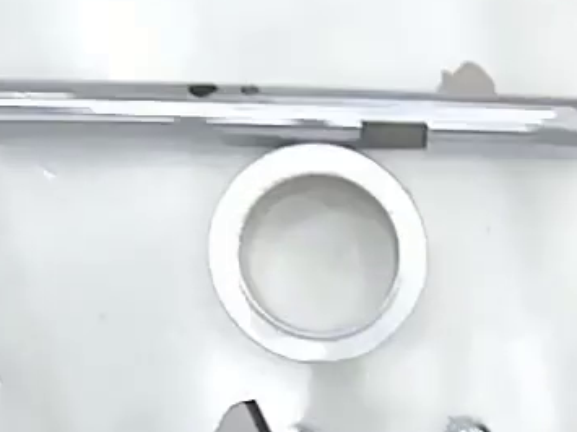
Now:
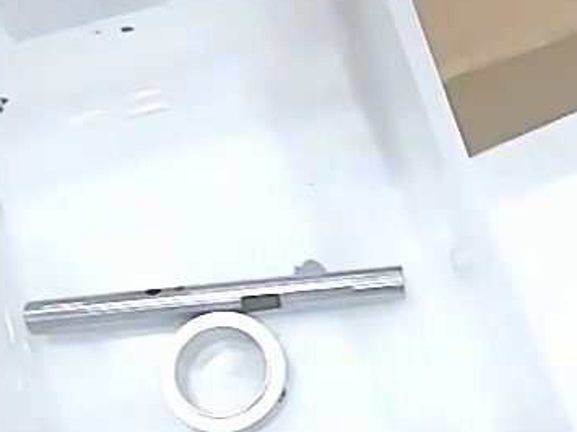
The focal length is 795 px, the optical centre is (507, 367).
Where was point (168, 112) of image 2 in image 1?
out of view
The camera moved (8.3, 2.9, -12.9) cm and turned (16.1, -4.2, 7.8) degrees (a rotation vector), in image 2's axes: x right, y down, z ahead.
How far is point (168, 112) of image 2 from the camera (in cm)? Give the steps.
Same point in image 1: out of view, so can't triangulate
Estimated depth: about 34.6 cm
